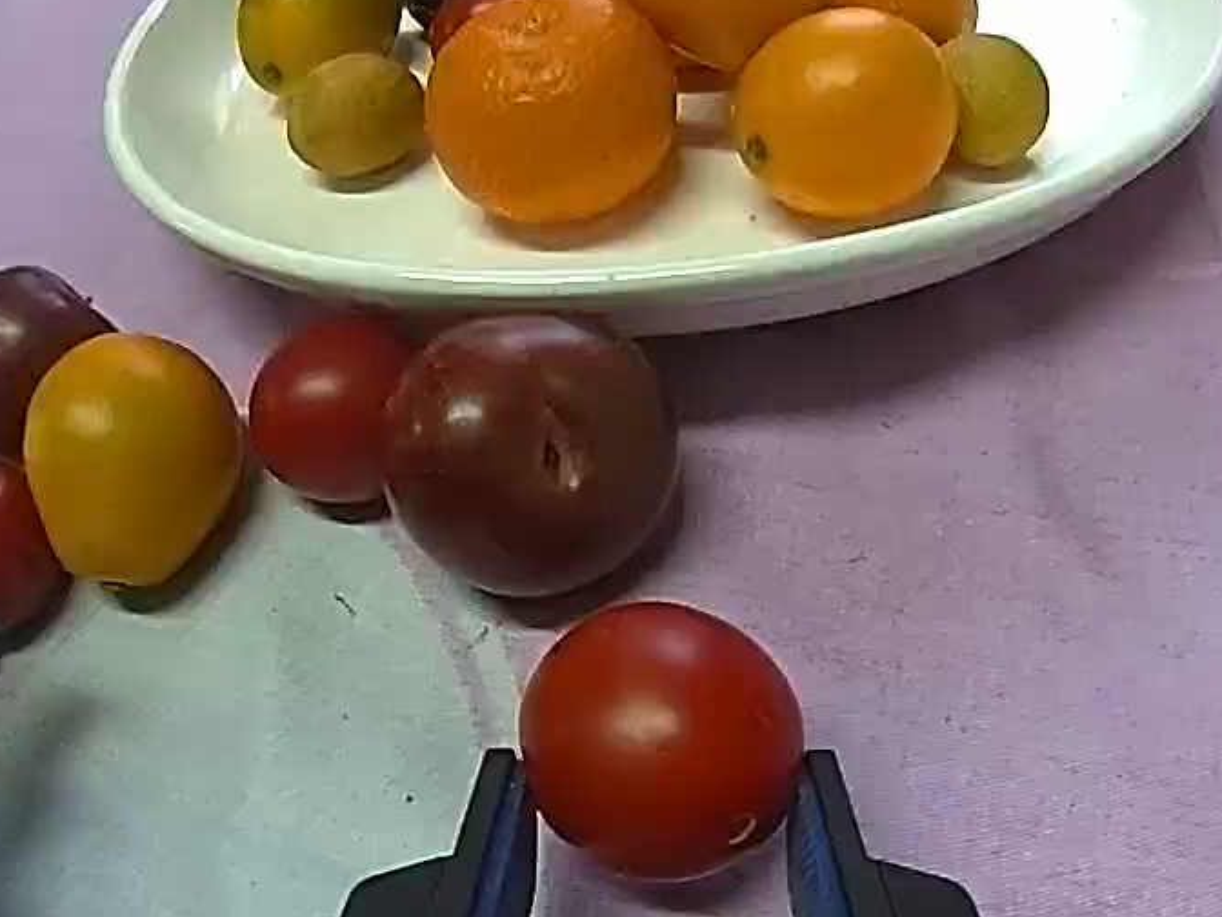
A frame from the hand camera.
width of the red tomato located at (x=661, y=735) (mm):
30
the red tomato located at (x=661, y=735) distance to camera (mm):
109
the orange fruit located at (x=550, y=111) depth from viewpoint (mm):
182
